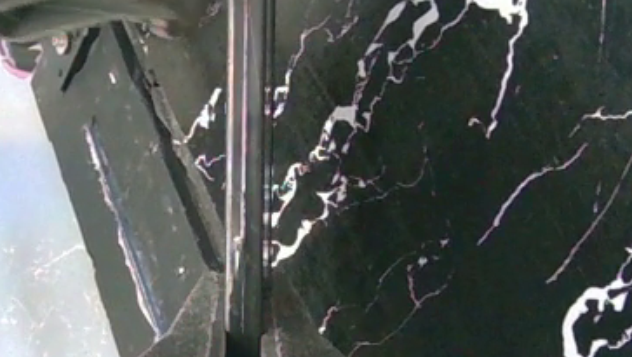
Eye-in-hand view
Q1. camera to pixel column 575, row 70 distance pls
Report lengths in centimetres.
A1. Roughly 25.0 cm.

Q2. quick check: pixel column 154, row 110 or pixel column 521, row 9 closer to cam?
A2. Pixel column 521, row 9.

Q3. Find the depth of pixel column 380, row 246. Report lengths in centimetres.
A3. Roughly 31.6 cm.

Q4. Determine the distance from pixel column 575, row 70 to pixel column 380, row 246. Report lengths in centimetres.
A4. Roughly 10.7 cm.

